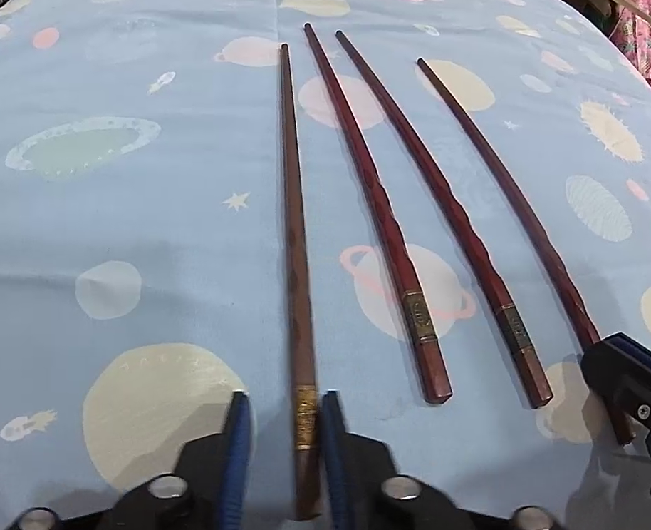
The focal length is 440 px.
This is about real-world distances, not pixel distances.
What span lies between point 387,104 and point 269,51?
0.08 meters

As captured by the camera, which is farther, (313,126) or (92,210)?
(313,126)

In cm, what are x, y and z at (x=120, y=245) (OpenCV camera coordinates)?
(-7.4, -0.8, 14.7)

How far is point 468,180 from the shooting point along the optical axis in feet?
0.65

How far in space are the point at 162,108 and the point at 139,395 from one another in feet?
0.46

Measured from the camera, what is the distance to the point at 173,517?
0.214 feet

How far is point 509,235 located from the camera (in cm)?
18.4

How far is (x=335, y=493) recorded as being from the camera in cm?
8.3

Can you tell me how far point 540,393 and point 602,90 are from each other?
31.1 cm

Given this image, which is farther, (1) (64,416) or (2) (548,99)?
(2) (548,99)

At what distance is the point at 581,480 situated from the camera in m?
0.13

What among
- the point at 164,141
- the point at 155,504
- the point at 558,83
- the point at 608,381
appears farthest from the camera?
the point at 558,83

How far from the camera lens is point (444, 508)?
69mm

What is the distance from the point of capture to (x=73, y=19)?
23.7 centimetres

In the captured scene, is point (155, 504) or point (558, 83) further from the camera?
point (558, 83)

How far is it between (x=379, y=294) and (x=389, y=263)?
0.047 ft

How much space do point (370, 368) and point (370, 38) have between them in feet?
0.72

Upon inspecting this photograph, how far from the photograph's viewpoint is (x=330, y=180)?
0.595ft

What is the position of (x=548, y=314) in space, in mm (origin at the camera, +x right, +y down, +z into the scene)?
(93, 19, 164)

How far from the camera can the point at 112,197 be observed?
15.9 centimetres

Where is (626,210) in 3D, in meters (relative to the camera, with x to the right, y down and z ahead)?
(0.183, -0.035, 0.218)

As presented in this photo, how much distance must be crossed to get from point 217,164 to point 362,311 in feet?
0.28

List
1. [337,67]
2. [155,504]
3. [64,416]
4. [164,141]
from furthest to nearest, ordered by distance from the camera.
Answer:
[337,67], [164,141], [64,416], [155,504]
